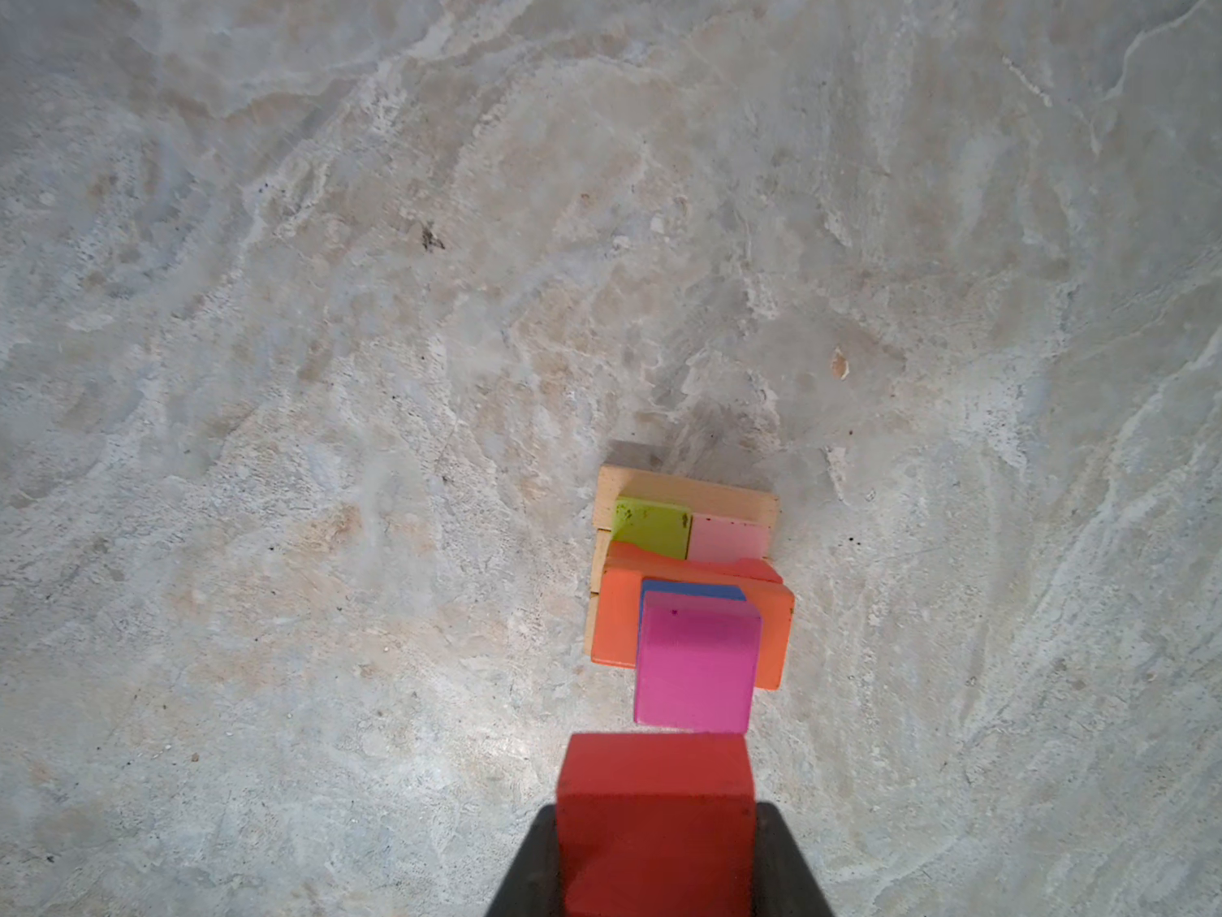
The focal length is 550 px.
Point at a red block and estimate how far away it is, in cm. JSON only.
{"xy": [653, 793], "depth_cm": 8.2}
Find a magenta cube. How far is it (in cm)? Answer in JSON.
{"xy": [697, 661], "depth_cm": 13.9}
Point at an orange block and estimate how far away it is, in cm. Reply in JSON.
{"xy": [632, 566], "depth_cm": 17.0}
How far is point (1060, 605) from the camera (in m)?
0.251
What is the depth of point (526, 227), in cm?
22.3
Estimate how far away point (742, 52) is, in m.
0.218
